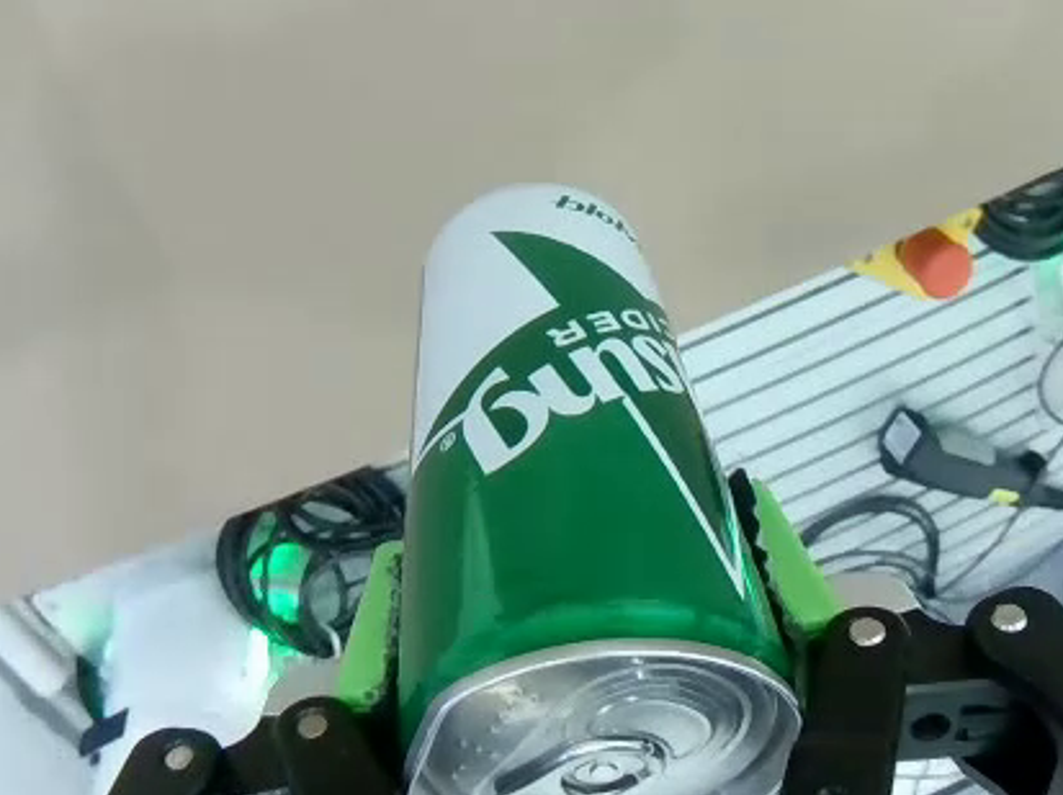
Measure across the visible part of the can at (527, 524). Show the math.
True span ≈ 4.6 cm
Edge pixels: (405, 524), (739, 524)
Span in pixels = 739 - 405 = 334 px
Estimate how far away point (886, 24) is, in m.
0.408
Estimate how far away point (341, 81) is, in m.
0.388
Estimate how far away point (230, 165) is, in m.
0.397
